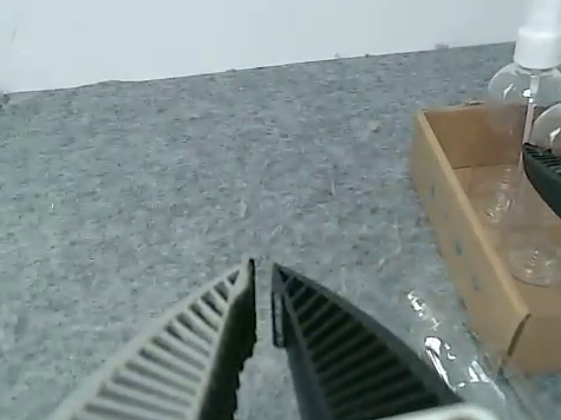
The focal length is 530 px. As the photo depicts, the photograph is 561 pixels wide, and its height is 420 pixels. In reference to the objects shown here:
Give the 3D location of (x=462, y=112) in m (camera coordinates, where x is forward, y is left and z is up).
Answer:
(0.393, -0.137, 0.074)

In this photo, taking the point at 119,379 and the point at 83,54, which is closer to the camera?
the point at 119,379

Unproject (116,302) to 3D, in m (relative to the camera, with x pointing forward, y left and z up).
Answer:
(0.369, 0.109, -0.062)

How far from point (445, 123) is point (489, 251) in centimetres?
14.4

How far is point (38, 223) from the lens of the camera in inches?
16.72

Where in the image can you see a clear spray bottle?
(541, 242)

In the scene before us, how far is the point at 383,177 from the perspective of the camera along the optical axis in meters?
0.432

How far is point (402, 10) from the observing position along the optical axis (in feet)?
1.821

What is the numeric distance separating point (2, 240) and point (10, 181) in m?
0.066

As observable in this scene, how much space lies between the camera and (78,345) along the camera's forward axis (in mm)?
350

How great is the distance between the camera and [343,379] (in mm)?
94

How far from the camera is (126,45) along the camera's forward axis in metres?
0.569

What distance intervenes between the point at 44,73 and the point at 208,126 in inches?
8.93

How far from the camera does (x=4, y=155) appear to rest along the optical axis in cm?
48.3

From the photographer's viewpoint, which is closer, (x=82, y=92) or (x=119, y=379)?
(x=119, y=379)

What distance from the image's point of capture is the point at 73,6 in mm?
543

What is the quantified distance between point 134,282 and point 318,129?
0.672 ft

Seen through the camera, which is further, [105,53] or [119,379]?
[105,53]
